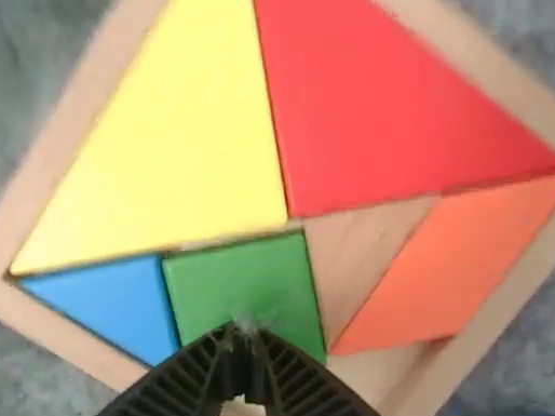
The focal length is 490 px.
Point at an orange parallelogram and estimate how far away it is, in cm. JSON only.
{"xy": [455, 260], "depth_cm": 12.2}
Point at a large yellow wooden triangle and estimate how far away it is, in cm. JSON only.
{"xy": [175, 151], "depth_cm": 11.6}
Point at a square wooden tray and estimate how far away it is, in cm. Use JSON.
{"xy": [53, 162], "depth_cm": 11.7}
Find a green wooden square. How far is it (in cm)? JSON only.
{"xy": [244, 285], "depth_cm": 12.1}
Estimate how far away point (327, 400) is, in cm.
10.0
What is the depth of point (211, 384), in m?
0.103
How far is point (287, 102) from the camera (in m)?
0.114
